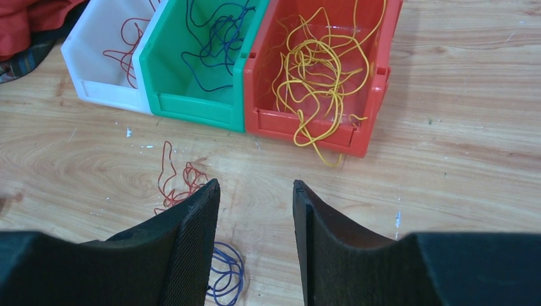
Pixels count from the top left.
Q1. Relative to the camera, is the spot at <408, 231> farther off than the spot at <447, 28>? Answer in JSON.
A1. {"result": false}

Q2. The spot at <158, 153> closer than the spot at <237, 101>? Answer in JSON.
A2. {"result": false}

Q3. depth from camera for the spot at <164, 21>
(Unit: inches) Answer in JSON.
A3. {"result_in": 12}

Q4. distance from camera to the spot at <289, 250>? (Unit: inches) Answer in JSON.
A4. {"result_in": 10}

